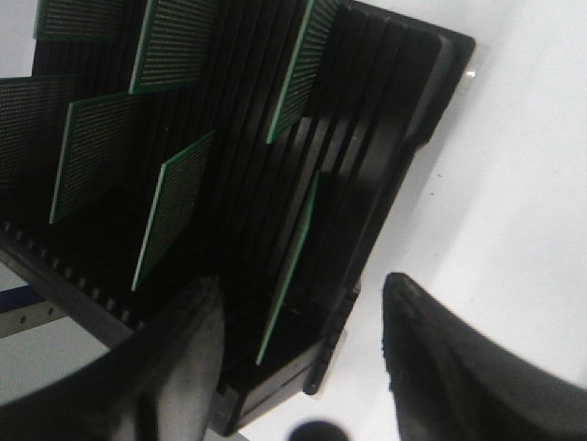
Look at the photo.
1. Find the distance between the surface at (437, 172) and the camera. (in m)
Approx. 0.227 metres.
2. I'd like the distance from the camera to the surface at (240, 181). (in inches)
Approx. 9.8 inches.
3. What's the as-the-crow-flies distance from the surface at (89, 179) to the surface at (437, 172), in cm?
Approx. 17.9 centimetres.
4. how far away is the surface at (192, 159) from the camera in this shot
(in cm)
Approx. 22.3 centimetres.
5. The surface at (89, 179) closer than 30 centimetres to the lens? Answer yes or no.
Yes.
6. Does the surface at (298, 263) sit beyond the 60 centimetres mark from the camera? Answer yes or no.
No.
